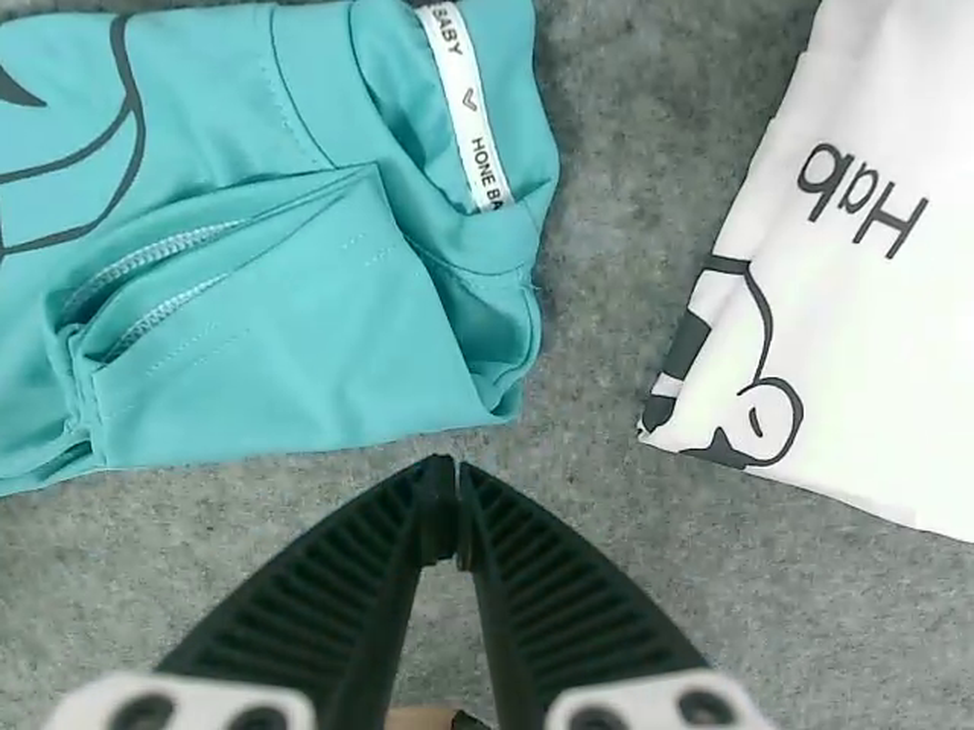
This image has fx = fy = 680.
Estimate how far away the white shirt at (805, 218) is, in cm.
20.3
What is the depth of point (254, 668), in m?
0.080
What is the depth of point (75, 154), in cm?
19.5
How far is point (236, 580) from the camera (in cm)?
25.8
